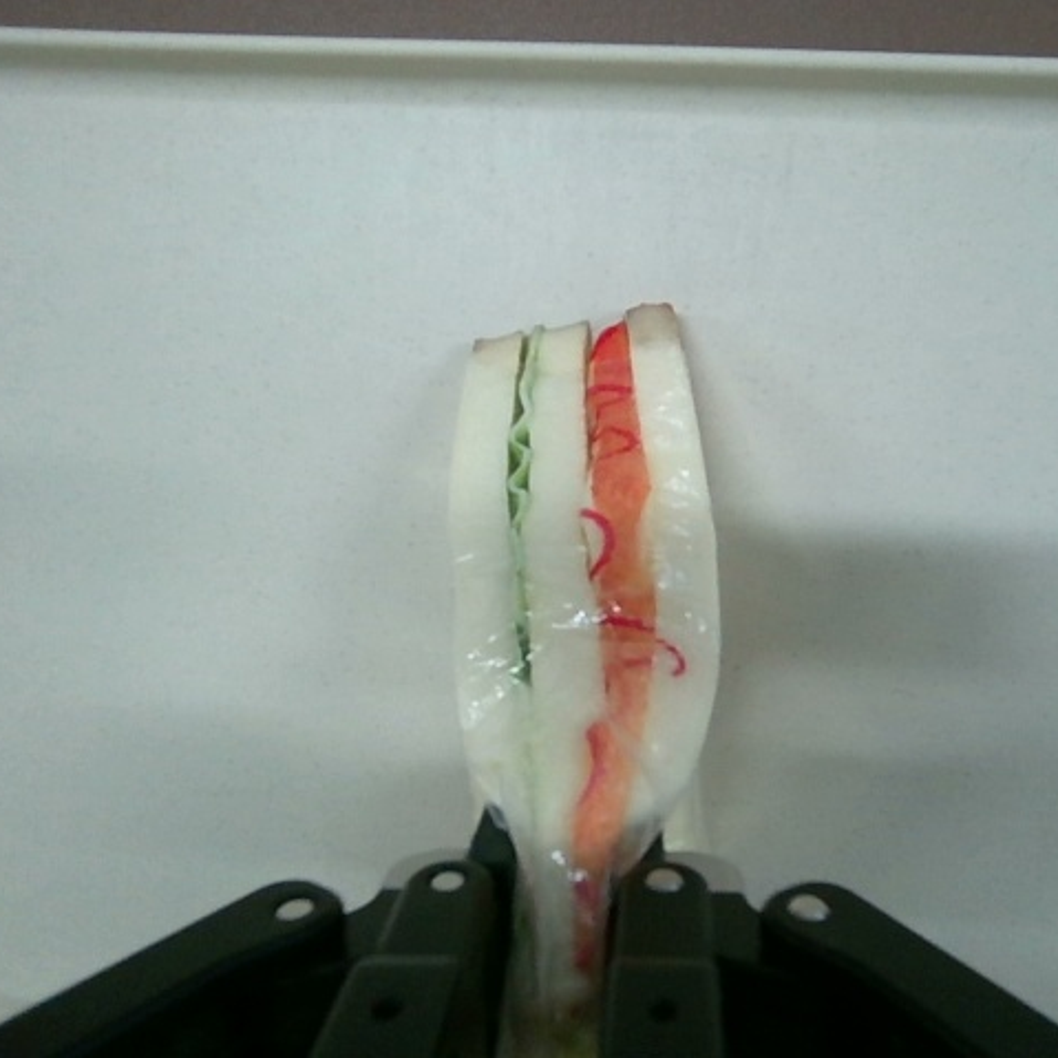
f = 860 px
**What's the sandwich's width? (in millimeters) No need to be exact. Answer in JSON.**
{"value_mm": 45}

